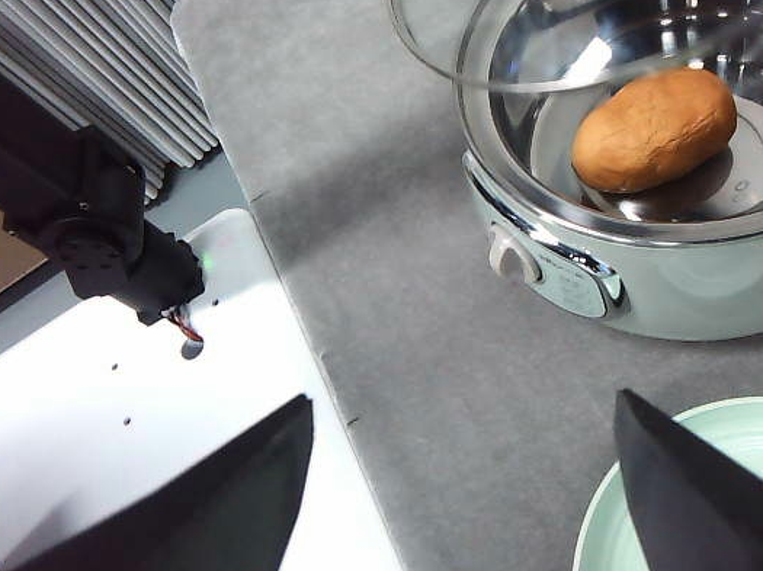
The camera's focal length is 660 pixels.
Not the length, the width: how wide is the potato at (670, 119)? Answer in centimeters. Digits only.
5.9
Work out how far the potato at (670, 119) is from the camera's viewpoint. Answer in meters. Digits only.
0.349
